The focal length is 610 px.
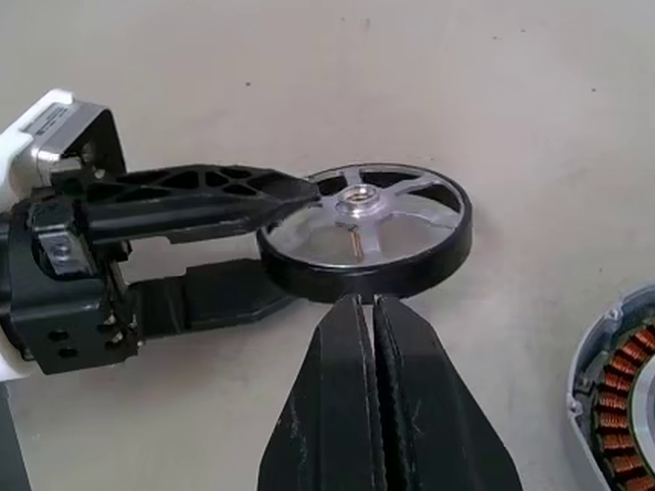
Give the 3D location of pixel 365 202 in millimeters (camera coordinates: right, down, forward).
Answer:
(14, -16, 216)

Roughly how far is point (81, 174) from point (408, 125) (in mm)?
174

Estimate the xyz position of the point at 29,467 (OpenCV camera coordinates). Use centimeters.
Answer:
(-11.2, 8.4, 22.5)

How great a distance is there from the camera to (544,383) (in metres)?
0.204

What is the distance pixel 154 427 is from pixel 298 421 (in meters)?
0.171

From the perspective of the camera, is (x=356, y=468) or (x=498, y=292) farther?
(x=498, y=292)

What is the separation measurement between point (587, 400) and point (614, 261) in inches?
2.75

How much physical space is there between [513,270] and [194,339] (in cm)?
12.9

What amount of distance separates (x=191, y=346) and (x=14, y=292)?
0.087 m

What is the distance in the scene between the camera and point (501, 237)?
245mm

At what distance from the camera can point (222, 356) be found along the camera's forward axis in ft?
0.782

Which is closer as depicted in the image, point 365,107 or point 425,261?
point 425,261

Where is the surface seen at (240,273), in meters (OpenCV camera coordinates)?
(-0.034, 0.011, 0.235)

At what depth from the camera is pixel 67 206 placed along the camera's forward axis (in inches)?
6.55

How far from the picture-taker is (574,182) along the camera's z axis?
0.842ft

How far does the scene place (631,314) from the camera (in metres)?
0.186

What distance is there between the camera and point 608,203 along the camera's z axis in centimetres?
24.6

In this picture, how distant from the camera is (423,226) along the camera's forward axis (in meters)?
0.209

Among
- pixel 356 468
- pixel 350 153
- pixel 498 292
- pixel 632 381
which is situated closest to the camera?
pixel 356 468

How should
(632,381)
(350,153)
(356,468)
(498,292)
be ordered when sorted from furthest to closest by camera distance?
(350,153) → (498,292) → (632,381) → (356,468)

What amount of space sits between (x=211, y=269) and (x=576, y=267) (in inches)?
5.47

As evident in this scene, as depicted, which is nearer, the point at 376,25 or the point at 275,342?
the point at 275,342

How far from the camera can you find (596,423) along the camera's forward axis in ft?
0.555
